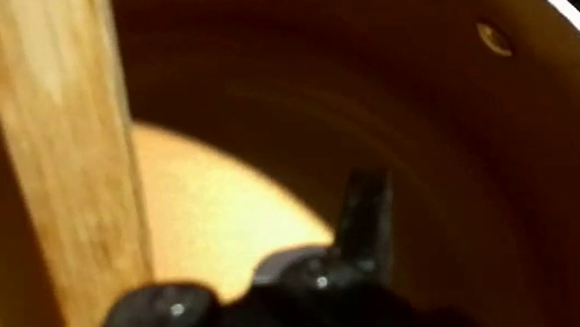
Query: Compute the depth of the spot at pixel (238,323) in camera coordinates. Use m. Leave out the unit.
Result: 0.119
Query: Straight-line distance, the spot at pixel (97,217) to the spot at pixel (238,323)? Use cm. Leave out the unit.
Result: 6.0
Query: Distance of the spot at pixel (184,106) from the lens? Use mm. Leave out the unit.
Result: 252
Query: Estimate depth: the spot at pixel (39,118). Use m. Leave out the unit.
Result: 0.159
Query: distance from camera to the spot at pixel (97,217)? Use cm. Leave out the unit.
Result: 17.0
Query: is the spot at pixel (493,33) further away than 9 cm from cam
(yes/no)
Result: yes
